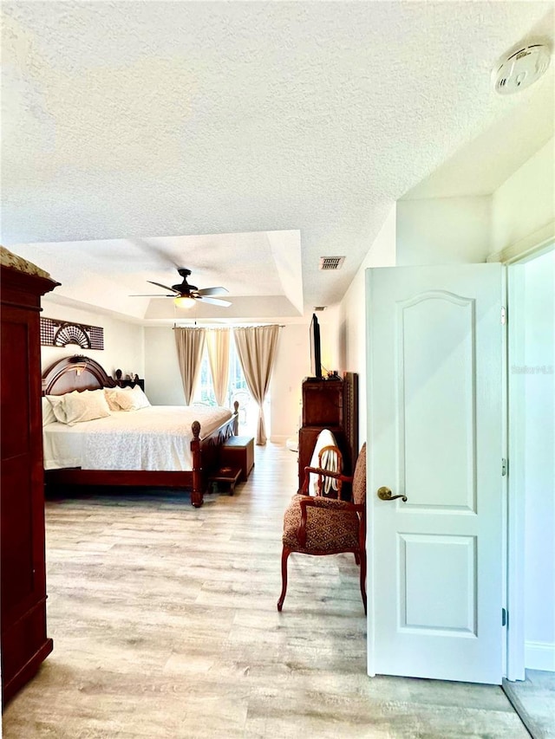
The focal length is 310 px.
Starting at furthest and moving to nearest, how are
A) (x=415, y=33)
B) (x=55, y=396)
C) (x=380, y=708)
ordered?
(x=55, y=396) → (x=380, y=708) → (x=415, y=33)

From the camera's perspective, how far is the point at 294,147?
4.05ft

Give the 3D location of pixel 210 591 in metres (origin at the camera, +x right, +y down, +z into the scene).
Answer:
(-0.47, 1.55, 2.17)

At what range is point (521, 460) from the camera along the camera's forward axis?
1536 millimetres

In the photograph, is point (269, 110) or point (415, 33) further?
point (269, 110)

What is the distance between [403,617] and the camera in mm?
1549

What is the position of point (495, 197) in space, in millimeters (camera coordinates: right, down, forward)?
(1126, -891, 1603)

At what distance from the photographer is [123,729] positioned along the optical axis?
1.33m

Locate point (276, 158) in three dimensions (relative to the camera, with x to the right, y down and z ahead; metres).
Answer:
(-0.01, -0.88, 1.30)

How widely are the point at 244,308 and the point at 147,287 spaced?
65.7 inches

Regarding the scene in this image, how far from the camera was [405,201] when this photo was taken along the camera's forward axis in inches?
65.2

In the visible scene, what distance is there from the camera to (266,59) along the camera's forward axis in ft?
2.87

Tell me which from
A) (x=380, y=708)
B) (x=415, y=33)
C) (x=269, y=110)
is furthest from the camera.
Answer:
(x=380, y=708)

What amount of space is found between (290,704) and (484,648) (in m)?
0.97

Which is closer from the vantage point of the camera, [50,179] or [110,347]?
[50,179]

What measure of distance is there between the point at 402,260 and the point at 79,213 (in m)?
1.85

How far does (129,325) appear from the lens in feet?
20.7

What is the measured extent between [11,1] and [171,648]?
261 centimetres

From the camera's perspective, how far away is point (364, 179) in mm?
1454

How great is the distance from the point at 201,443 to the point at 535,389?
3.13 metres

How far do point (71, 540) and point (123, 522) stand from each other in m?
0.45

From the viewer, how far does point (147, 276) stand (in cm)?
457
